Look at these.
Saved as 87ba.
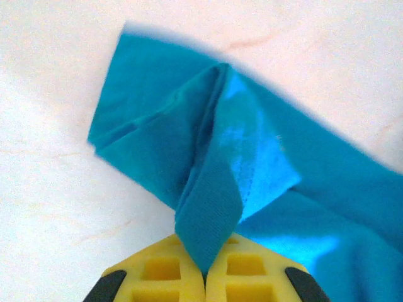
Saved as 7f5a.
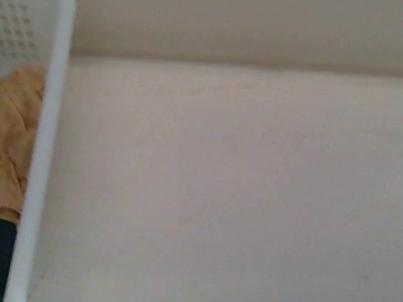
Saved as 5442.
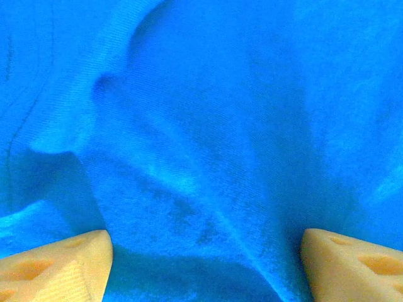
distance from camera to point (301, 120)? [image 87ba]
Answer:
~160mm
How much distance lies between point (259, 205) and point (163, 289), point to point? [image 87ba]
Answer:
~97mm
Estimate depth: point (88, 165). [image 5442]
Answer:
~88mm
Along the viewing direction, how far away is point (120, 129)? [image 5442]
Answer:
~86mm
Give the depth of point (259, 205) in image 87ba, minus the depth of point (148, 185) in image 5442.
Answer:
56mm
